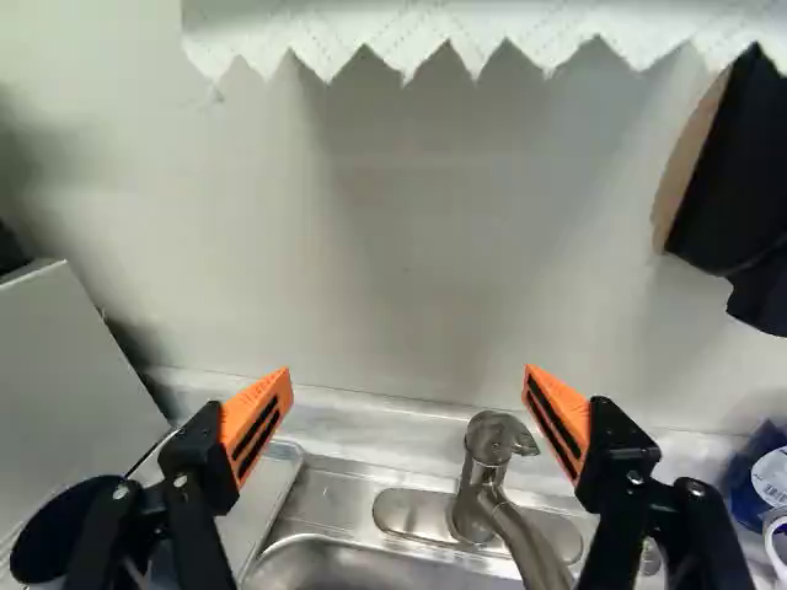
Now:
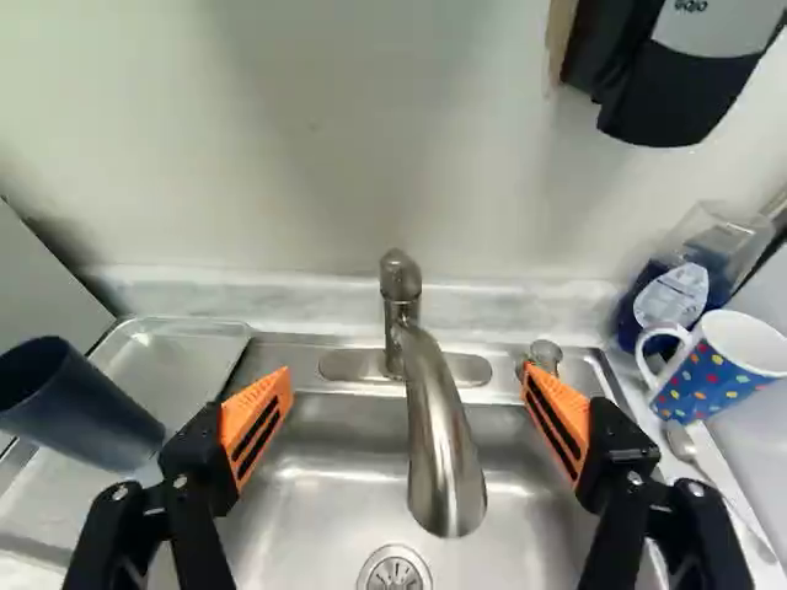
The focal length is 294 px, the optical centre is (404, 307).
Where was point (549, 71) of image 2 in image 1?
[653, 242]
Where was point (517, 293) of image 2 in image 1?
hidden
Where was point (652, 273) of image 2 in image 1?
[772, 439]
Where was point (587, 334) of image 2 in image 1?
hidden
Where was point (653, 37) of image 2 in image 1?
out of view
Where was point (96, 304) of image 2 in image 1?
[156, 411]
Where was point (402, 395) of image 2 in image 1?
[474, 566]
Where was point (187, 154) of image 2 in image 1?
[283, 285]
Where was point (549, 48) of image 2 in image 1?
[654, 222]
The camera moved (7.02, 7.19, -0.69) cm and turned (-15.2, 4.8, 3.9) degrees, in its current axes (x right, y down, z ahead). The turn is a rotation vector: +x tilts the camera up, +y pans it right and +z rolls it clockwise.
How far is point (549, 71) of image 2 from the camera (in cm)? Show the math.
Match in image 1: (653, 242)
Lens distortion: small
Corrected for the turn = (653, 242) rotated by (15.2, -4.8, -3.9) degrees = (629, 143)
Shift in x = 629 - 549 = 80 px
Pixels from centre = 629 - 404 = 225 px
Depth = (focal length * move right - pixels from centre * move ahead) / shift = (294 * 7.02 - 225 * (-0.69)) / 80 = (2063.88 - (-155.25)) / 80 = 2219.13 / 80 = 27.7 cm
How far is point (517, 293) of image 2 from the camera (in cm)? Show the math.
Match in image 1: hidden, so can't triangulate
Estimated depth ≈ 43.8 cm
